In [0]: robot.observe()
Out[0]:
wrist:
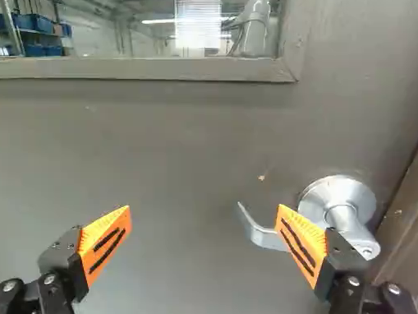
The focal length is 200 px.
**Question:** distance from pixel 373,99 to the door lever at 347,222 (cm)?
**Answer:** 13.3

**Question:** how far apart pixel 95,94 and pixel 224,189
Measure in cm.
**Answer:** 20.3

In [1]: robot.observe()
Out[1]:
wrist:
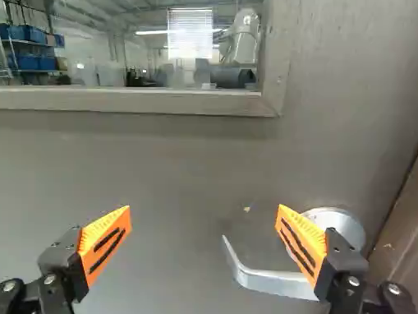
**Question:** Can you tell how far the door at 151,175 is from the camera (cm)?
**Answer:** 24.9

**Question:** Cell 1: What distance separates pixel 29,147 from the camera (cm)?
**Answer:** 25.3

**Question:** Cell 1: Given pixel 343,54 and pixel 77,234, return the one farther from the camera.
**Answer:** pixel 343,54

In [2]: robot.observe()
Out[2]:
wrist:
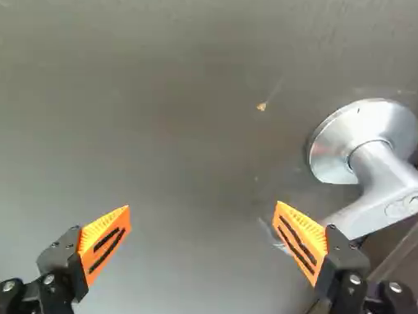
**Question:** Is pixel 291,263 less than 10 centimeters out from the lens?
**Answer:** No.

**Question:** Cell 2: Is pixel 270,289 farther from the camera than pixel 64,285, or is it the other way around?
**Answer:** pixel 270,289

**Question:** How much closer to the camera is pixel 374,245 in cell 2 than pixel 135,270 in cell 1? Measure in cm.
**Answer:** 7.1

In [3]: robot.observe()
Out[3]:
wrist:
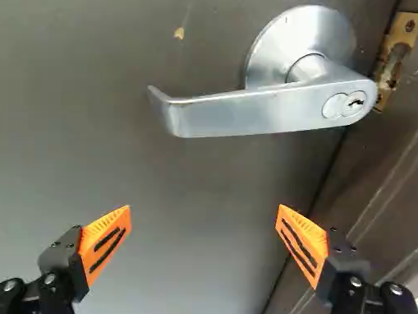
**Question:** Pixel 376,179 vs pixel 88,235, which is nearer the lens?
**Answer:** pixel 88,235

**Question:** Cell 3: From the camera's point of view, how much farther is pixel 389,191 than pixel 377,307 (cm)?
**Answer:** 6.6

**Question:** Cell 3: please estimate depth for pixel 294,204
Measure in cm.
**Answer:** 26.4

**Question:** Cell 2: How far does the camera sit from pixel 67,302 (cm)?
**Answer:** 8.6

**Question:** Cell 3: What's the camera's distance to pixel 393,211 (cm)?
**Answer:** 16.4

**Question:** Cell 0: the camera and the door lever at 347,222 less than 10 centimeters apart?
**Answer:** No.

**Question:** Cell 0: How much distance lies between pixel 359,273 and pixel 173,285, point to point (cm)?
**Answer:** 32.8

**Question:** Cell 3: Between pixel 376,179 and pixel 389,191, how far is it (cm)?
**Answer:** 1.4

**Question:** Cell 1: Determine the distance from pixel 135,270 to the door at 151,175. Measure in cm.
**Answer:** 18.2

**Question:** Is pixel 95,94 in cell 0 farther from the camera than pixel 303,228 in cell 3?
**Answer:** Yes.

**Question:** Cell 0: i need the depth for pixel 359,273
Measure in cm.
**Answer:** 10.9

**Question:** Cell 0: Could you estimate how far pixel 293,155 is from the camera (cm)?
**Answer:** 23.6

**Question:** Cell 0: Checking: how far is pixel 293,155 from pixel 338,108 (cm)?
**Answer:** 6.5

